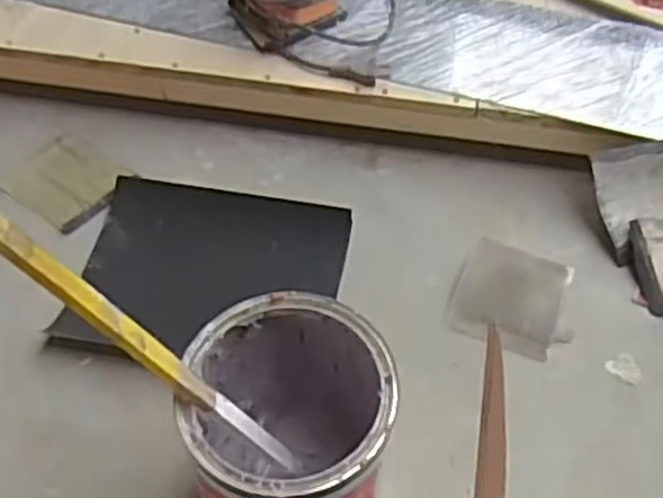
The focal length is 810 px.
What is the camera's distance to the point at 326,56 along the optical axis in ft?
3.17

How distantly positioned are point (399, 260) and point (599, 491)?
1.029ft

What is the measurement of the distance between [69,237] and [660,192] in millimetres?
660

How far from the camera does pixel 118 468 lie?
785 millimetres

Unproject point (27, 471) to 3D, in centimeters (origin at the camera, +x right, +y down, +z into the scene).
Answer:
(-28.1, 20.5, 77.6)

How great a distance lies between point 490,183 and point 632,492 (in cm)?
38.6

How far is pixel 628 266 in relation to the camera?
896mm

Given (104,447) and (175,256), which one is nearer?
(104,447)

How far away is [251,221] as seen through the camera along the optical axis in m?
0.94

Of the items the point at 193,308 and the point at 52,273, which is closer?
the point at 52,273

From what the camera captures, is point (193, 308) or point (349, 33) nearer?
point (193, 308)

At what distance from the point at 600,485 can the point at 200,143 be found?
58.7cm

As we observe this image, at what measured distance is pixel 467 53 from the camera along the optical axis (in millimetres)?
965

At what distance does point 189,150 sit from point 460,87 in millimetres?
334

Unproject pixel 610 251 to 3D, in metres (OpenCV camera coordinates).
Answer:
(0.315, 0.003, 0.910)

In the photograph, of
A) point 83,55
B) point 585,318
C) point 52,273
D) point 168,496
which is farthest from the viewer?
point 83,55

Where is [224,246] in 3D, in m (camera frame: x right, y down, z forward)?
(-0.120, -0.004, 0.923)

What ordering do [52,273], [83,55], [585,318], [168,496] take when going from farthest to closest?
1. [83,55]
2. [585,318]
3. [168,496]
4. [52,273]

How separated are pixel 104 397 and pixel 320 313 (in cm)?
28.4

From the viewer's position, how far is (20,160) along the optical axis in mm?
951

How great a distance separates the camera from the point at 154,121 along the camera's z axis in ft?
3.32

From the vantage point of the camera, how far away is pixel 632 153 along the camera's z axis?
894 millimetres

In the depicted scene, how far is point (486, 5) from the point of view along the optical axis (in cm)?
99.9
